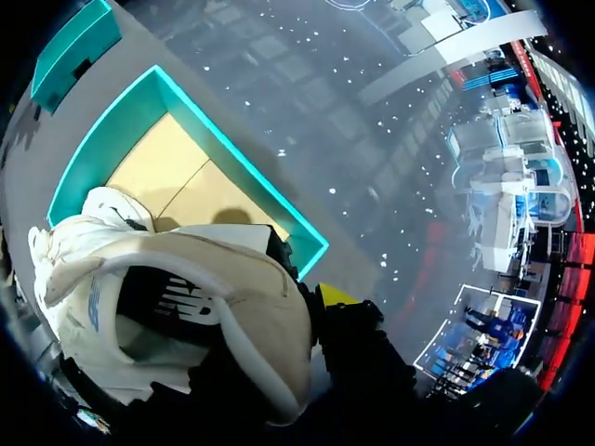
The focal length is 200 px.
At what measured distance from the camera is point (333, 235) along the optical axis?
430 millimetres

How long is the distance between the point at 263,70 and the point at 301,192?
0.981 feet

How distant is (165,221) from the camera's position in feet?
0.98

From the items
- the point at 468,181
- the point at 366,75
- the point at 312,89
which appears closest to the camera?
the point at 312,89

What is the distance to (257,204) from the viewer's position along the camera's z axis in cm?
35.4

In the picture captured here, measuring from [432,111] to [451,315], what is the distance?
1.03 meters

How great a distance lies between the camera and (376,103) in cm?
47.0

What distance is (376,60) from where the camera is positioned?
476mm

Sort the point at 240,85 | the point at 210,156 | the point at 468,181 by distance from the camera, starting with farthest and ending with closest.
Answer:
the point at 468,181 → the point at 240,85 → the point at 210,156

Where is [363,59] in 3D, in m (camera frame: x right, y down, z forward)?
(0.192, -0.488, 0.455)

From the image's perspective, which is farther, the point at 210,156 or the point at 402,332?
the point at 402,332

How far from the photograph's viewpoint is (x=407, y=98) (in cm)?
52.5

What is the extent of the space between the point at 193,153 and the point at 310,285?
36.1cm

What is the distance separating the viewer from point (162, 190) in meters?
0.29

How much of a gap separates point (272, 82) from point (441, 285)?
36.51 inches

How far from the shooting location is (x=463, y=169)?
69.0cm

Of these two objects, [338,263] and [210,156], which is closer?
[210,156]

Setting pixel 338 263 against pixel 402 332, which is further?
pixel 402 332

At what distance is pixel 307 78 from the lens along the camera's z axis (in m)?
0.39

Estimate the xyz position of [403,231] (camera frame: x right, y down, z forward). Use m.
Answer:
(0.292, 0.051, 0.516)

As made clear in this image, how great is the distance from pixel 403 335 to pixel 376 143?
685mm

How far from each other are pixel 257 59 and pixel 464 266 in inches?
47.47

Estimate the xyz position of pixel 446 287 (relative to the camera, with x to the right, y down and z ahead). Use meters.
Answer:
(0.655, 0.332, 0.670)
